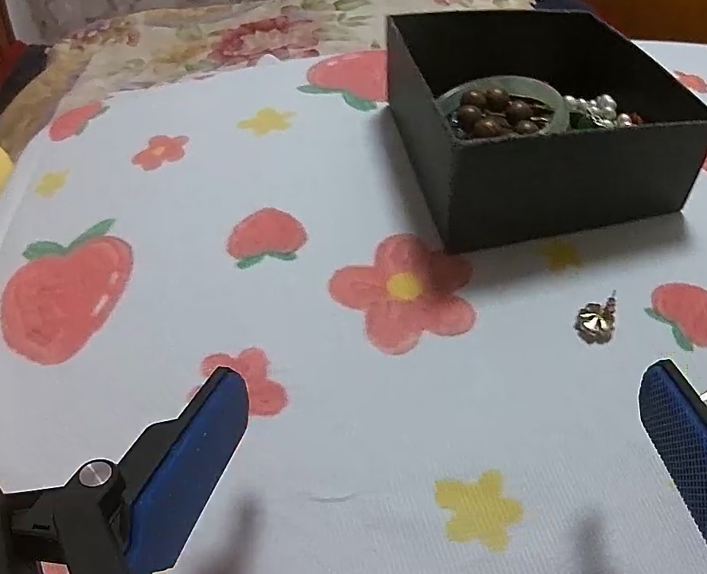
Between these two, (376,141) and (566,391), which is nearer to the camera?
(566,391)

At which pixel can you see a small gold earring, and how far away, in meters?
(597, 319), 0.169 meters

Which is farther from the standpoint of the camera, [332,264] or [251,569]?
[332,264]

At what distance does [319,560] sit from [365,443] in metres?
0.041

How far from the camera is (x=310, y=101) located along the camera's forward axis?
0.933ft

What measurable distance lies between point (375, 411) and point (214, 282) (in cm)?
8.7

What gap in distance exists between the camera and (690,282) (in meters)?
0.176

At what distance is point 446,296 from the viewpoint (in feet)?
0.610

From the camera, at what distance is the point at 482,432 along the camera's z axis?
5.93 inches

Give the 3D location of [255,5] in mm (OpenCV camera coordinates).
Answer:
(-302, -751, 1170)

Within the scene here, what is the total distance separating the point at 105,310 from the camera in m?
0.195

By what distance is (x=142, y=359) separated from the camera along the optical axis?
178 millimetres

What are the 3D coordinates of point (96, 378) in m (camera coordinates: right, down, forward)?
(-0.103, 0.038, 0.174)

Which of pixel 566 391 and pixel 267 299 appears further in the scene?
pixel 267 299

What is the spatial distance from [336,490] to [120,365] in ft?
0.319

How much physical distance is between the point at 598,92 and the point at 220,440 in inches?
10.57

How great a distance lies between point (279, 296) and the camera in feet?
0.634

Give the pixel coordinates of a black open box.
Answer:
(551, 135)

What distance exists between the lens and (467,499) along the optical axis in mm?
137

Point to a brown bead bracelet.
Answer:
(498, 112)

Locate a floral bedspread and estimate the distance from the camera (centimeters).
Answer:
(222,32), 108.4 centimeters
